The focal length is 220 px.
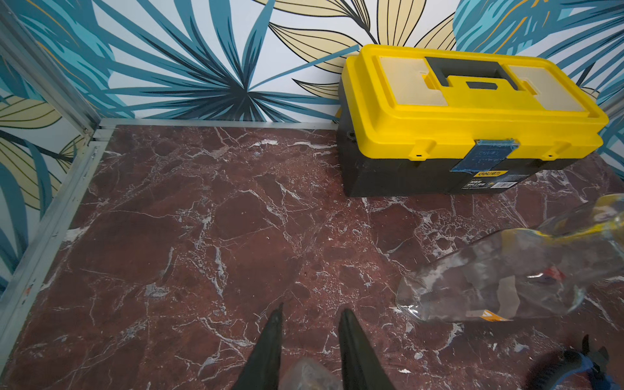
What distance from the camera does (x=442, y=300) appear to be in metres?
0.24

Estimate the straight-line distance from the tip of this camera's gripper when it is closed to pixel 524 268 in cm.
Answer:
17.6

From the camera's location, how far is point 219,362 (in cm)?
26.9

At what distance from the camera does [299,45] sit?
0.38 metres

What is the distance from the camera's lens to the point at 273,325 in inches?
3.28

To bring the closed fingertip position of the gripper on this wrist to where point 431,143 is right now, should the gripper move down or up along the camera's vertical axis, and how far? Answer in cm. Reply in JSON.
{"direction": "up", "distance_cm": 11.1}

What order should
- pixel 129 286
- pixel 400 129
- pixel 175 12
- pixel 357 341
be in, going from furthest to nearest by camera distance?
pixel 175 12, pixel 129 286, pixel 400 129, pixel 357 341

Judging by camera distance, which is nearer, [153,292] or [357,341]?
[357,341]

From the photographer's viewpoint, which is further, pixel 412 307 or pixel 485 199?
pixel 485 199

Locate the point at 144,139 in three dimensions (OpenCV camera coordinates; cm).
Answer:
(-31.4, -9.6, 41.2)

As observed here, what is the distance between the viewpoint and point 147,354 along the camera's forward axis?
26.5 cm

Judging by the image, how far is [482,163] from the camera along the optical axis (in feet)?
1.02

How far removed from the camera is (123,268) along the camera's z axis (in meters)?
0.30

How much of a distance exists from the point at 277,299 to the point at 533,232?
0.28 meters

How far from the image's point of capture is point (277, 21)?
1.131 ft

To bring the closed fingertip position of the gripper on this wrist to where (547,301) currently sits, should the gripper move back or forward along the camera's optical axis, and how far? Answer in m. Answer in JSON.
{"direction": "forward", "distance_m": 0.066}

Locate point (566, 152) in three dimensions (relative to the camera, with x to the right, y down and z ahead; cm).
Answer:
(36.8, -5.6, 31.4)

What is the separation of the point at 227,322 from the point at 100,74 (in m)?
0.45

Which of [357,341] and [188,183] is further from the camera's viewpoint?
[188,183]

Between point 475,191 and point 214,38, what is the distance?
20.89 inches

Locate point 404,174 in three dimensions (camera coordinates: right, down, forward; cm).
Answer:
(14.1, -2.9, 33.1)

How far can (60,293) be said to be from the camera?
283mm

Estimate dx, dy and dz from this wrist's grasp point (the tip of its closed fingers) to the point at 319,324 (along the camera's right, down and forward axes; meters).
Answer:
(0.011, 0.117, 0.205)

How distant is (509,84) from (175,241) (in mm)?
535

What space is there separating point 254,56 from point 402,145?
11.61 inches

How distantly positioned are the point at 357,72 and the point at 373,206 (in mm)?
210

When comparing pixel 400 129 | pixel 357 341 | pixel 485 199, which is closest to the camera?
pixel 357 341
